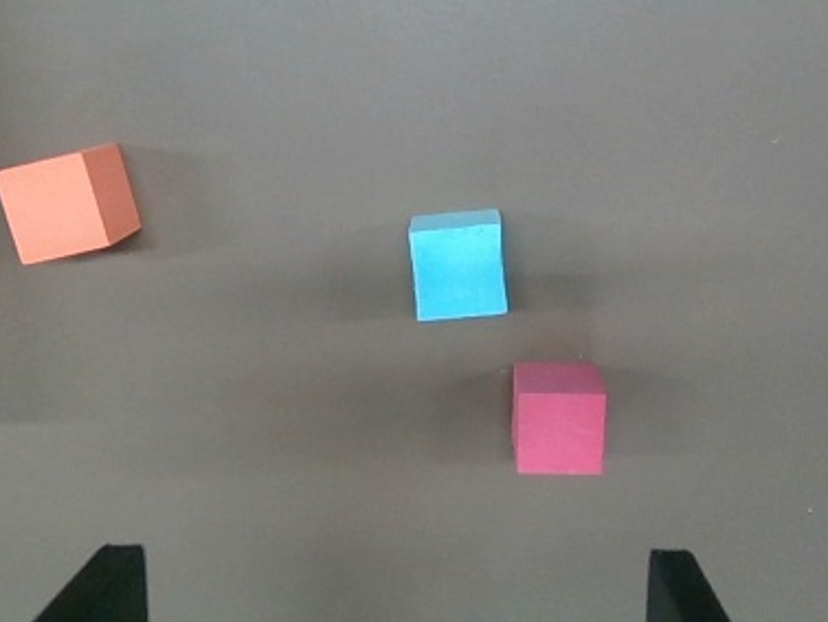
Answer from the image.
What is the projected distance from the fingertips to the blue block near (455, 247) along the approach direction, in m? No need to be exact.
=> 0.38 m.
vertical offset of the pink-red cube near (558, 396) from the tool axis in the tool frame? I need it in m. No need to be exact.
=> 0.07 m down.
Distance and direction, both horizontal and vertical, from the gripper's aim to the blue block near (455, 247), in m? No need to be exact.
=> 0.01 m to the right, then 0.03 m up.
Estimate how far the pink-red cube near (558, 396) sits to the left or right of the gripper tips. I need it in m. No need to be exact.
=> 0.08 m to the right.
